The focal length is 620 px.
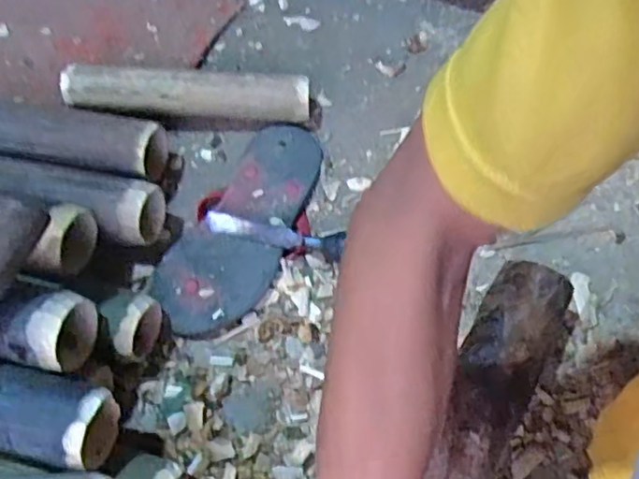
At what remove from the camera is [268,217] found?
23.26 inches

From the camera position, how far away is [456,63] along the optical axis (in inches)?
9.08

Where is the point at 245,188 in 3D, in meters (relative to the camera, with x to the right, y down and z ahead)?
(-0.073, -0.050, 0.606)

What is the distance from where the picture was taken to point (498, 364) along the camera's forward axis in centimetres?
46.8

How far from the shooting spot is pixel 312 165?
625 millimetres

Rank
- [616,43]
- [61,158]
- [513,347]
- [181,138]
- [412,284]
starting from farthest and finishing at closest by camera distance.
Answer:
1. [181,138]
2. [61,158]
3. [513,347]
4. [412,284]
5. [616,43]

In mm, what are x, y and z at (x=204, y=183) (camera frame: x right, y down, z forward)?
(-119, -57, 637)

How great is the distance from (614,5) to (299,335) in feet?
1.40

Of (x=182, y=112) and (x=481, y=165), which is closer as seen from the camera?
(x=481, y=165)

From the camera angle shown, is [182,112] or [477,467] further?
[182,112]

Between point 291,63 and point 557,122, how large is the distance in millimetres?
515

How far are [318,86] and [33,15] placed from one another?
36.4 centimetres

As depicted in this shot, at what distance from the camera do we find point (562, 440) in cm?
50.4

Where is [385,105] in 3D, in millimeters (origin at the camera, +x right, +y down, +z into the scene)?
(70, -142, 654)

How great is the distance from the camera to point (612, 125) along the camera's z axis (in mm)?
196

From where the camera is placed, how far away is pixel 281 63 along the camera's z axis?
680mm

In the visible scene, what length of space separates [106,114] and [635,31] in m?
0.53

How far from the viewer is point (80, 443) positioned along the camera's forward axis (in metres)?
0.43

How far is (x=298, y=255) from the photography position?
1.924ft

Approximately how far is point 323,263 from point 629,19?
1.384 feet

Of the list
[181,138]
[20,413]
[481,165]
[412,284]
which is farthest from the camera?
[181,138]

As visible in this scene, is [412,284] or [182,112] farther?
[182,112]

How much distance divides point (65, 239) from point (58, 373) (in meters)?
0.12
